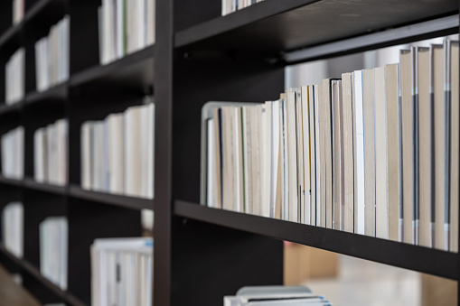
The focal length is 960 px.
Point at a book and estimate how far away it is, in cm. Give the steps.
Pixel: (455, 138)
Opposite edges: (451, 41), (455, 250)
Apparent size = sqrt((455 - 451)^2 + (250 - 41)^2) = 209 px
Actual size ≈ 24.9 cm
Depth = focal length * actual size / apparent size = 960 * 24.9 / 209 = 114.4 cm
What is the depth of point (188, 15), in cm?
175.8
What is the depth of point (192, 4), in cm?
176.5
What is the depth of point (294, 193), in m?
1.449
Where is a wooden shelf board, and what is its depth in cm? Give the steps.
Pixel: (332, 241)
Opposite edges: (174, 206), (456, 268)
Apparent size = sqrt((456 - 174)^2 + (268 - 206)^2) = 289 px
Actual size ≈ 38.3 cm
Depth = focal length * actual size / apparent size = 960 * 38.3 / 289 = 127.2 cm
